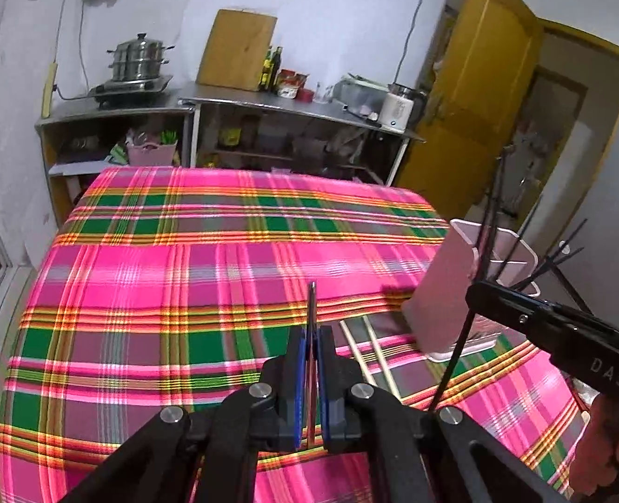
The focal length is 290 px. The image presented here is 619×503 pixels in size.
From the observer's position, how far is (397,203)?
2.091ft

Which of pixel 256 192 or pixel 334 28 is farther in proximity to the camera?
pixel 334 28

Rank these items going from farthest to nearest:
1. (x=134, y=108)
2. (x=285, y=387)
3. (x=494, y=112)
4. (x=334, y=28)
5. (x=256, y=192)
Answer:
(x=494, y=112), (x=334, y=28), (x=134, y=108), (x=256, y=192), (x=285, y=387)

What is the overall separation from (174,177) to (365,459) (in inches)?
20.79

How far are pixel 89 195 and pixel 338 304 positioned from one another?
0.446m

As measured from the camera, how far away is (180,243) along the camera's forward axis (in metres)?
0.351

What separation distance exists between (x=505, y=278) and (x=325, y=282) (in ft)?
0.799

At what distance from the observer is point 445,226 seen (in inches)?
23.66

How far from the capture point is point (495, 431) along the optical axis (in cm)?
23.3

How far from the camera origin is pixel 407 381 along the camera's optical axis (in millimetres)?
273

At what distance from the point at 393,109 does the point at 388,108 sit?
27mm

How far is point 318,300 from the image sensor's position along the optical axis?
0.337 metres

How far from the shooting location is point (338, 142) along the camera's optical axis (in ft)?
5.137

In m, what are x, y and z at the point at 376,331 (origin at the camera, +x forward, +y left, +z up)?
(0.319, -0.079, -0.093)

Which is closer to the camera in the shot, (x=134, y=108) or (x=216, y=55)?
(x=134, y=108)

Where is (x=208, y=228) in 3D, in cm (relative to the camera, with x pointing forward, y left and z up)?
(39.0, 14.5, 3.3)

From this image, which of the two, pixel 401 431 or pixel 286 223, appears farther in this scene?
pixel 286 223

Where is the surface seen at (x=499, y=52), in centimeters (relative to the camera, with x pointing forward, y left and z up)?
(110.9, -113.3, 121.4)

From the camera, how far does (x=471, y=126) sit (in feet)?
4.734

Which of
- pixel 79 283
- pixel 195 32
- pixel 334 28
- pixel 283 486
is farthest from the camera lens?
pixel 334 28

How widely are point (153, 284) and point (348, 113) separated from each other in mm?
1345

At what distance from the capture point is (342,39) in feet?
4.189

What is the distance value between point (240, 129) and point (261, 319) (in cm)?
133.4
